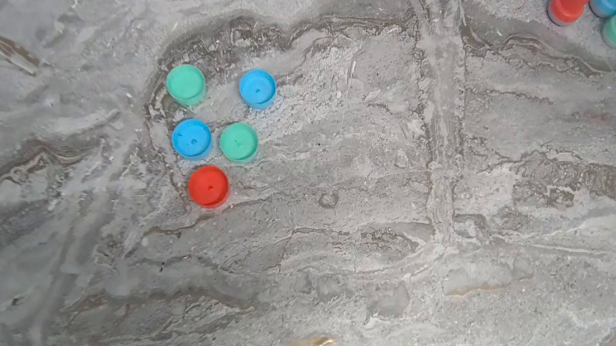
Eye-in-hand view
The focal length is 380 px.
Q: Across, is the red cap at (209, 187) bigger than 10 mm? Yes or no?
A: Yes
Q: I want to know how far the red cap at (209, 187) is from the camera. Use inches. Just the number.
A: 9.9
